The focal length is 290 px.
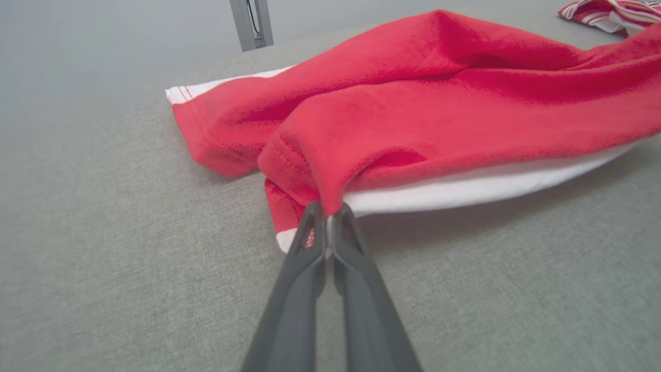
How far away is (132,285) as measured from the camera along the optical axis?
143 mm

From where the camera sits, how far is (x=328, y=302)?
135 mm

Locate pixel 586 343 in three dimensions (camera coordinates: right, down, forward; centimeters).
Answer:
(11.8, 7.3, 12.7)

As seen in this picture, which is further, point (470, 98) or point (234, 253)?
point (470, 98)

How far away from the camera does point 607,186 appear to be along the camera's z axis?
178mm

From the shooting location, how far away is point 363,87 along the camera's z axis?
0.556 feet

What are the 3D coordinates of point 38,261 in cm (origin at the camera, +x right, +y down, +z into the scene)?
(-16.1, 4.2, 15.4)

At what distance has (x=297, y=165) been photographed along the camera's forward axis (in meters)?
0.12

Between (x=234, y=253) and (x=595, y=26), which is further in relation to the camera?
(x=595, y=26)

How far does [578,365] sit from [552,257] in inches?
2.01

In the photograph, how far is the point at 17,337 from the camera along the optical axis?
5.05 inches

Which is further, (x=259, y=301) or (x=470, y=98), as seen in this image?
(x=470, y=98)

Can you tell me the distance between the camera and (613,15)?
0.32 m

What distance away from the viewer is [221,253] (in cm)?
15.3

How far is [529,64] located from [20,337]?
1.099ft

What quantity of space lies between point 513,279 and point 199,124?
8.06 inches

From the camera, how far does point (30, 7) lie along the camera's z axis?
0.43 metres

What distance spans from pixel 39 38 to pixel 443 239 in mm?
682

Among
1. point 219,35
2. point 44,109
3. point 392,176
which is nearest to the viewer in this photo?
point 392,176

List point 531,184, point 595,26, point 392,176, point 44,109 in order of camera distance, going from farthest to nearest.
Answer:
point 595,26, point 44,109, point 531,184, point 392,176

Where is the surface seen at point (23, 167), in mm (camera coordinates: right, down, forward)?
(-231, -14, 211)

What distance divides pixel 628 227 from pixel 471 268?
0.11m
